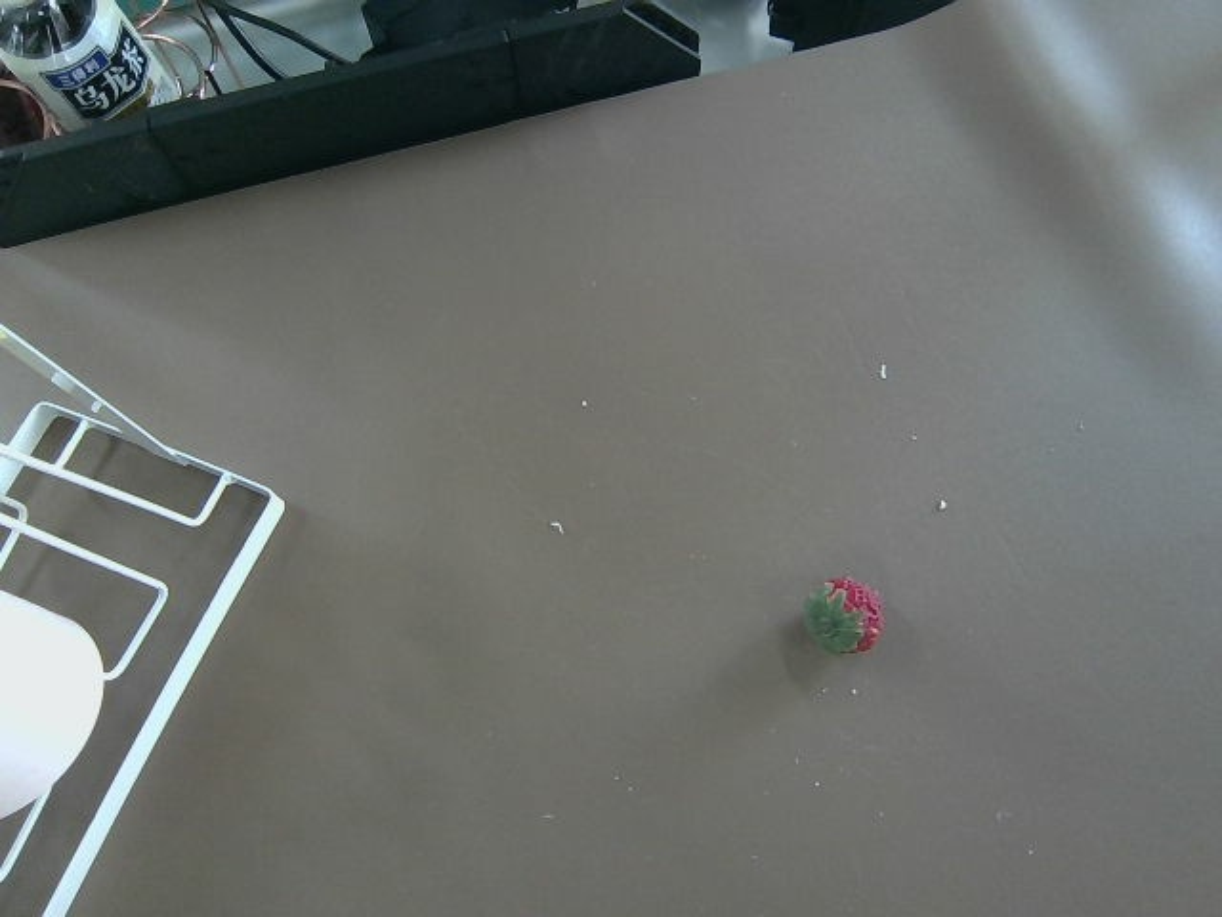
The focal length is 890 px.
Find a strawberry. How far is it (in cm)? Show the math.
Pixel: (846, 621)
Edge pixels: (806, 615), (883, 615)
Size in the image = 883 - 806 = 77 px
Actual size ≈ 3.1 cm
Depth = focal length * actual size / size in the image = 890 * 3.1 / 77 = 35.8 cm
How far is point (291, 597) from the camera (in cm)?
40.1
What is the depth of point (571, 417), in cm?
43.0
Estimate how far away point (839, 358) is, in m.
0.439
